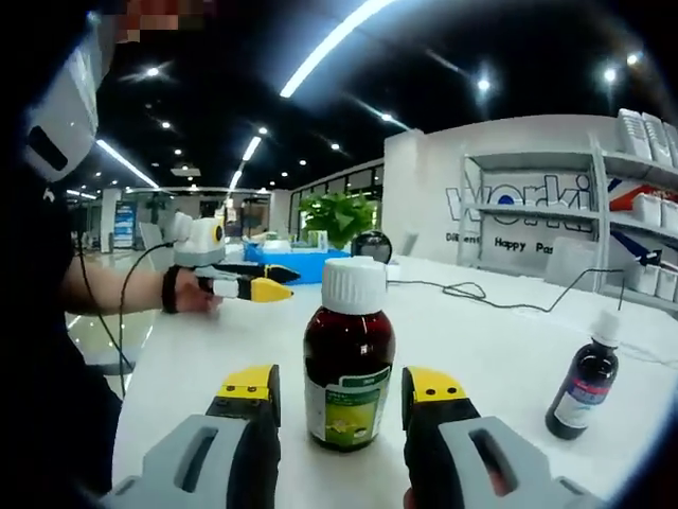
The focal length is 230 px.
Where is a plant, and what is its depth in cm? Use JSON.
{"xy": [340, 214], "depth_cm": 80.2}
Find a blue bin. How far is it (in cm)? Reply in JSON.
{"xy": [309, 264], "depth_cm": 53.2}
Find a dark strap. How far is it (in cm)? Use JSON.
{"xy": [171, 276], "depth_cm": 24.6}
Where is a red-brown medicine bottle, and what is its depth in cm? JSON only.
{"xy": [350, 339], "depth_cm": 9.1}
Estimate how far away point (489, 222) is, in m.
2.214
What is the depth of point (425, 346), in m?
0.255
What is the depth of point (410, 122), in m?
2.818
